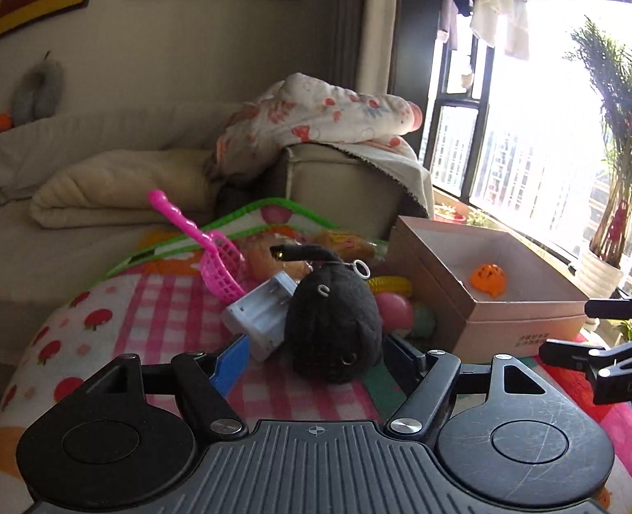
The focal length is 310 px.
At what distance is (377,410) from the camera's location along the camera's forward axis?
0.635 ft

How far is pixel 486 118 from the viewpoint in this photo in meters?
2.25

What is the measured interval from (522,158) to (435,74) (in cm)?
143.5

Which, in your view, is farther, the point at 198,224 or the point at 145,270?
the point at 198,224

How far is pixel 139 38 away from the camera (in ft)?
2.71

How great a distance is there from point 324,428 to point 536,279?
408 millimetres

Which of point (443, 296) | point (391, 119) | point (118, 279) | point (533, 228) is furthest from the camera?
point (533, 228)

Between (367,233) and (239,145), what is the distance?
27.2 centimetres

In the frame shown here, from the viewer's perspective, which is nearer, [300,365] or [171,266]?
[300,365]

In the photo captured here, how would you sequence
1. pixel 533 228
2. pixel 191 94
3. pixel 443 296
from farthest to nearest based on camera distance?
pixel 533 228 → pixel 191 94 → pixel 443 296

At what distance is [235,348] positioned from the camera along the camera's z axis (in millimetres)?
112

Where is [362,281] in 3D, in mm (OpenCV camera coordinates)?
(34, 18, 224)

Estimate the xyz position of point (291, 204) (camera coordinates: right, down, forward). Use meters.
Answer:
(-0.036, -0.077, 0.444)

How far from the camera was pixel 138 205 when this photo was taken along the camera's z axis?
535 millimetres

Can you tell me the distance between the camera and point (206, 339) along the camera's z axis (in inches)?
9.21

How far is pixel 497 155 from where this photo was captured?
226.7cm

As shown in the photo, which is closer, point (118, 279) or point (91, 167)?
point (118, 279)

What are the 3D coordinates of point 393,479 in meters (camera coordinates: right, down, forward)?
(0.014, 0.040, 0.043)

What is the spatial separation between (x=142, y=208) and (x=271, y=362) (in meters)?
0.49

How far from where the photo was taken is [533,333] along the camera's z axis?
0.762 feet

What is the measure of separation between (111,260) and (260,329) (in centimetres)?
39.9

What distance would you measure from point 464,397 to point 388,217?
0.35 m

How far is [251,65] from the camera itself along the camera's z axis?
1.03 m
